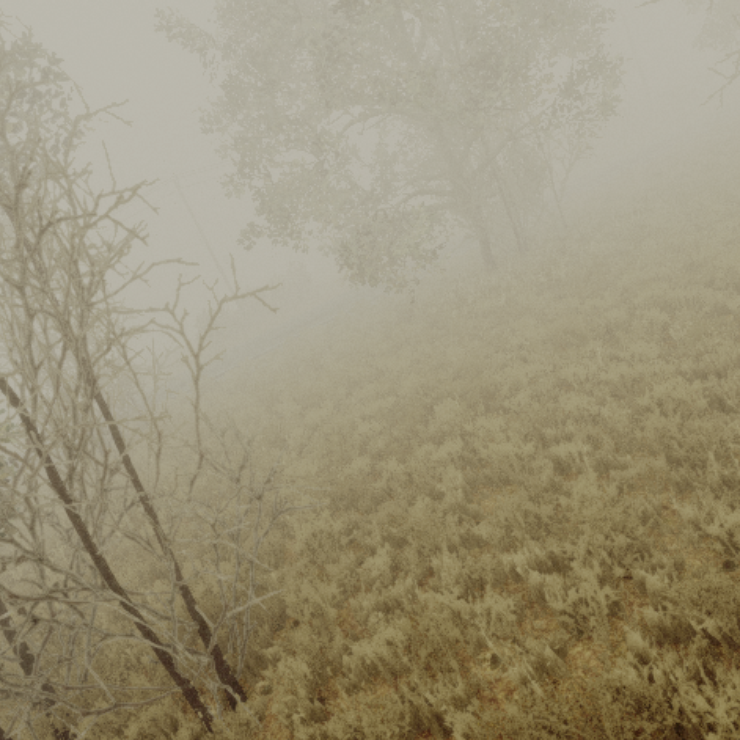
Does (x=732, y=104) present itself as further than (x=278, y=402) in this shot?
Yes

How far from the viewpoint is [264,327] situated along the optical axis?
32776mm

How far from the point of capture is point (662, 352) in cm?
761

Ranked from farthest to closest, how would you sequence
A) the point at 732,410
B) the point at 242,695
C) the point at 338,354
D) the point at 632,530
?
the point at 338,354, the point at 732,410, the point at 242,695, the point at 632,530

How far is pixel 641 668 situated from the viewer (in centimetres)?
364

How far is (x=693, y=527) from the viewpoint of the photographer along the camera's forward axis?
187 inches

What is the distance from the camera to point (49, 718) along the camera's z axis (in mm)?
5134

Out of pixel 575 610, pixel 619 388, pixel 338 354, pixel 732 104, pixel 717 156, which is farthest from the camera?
pixel 732 104

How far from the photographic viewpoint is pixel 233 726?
168 inches

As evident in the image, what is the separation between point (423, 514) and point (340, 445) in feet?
10.1

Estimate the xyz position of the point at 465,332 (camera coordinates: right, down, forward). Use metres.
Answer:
(2.29, -0.95, 12.42)

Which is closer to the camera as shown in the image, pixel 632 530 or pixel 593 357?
pixel 632 530

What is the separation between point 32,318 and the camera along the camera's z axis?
3.86 m

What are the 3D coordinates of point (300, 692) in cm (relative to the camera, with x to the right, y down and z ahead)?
(-62, 278, 447)

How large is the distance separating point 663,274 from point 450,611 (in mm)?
8827

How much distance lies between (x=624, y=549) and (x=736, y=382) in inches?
108

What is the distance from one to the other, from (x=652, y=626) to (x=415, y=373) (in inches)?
290

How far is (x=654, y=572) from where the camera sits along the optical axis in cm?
457

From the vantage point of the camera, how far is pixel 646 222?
14.1m

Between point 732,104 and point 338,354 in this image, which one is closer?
point 338,354

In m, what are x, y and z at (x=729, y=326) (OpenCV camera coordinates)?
(5.01, -0.64, 7.38)
